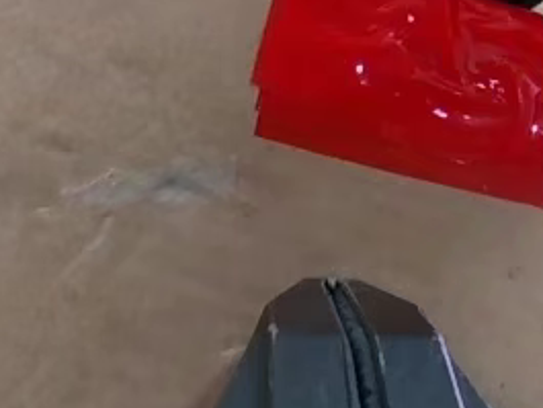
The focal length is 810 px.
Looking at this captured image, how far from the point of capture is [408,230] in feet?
0.371

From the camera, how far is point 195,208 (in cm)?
10.8

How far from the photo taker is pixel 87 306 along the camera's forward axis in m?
0.098

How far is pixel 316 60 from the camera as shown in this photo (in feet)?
0.396

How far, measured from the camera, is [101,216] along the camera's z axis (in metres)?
0.104

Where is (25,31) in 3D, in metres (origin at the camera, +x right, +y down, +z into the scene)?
(-0.035, -0.024, 0.115)

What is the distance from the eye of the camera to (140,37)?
11.8 cm

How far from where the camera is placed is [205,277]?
103 millimetres

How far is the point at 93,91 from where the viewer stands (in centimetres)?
11.3

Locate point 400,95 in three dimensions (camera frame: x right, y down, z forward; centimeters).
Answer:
(1.9, -1.6, 12.1)

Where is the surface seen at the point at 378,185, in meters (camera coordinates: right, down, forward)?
(0.015, -0.002, 0.115)

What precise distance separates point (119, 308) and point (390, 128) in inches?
1.88

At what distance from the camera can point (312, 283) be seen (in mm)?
103
